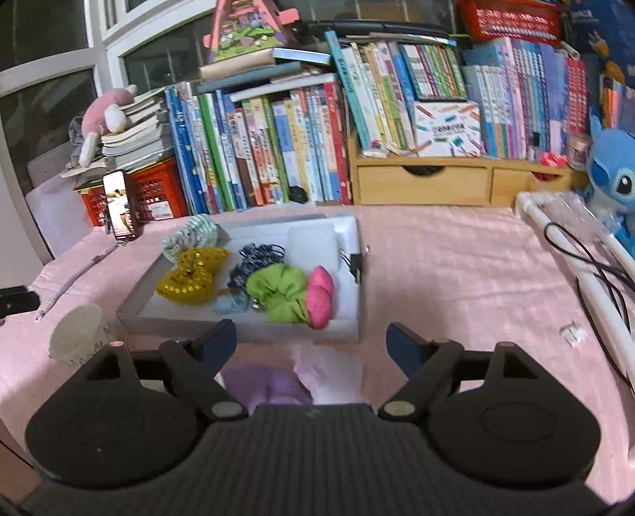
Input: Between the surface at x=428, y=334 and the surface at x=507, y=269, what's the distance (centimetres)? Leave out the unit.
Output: 15.4
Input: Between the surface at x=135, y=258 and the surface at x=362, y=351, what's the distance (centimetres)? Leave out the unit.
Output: 45.2
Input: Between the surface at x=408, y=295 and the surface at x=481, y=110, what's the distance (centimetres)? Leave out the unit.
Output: 34.7
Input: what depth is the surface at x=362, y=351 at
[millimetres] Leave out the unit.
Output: 265
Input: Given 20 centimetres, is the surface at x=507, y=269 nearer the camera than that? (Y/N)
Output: N
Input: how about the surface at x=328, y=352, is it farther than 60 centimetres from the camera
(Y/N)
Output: N
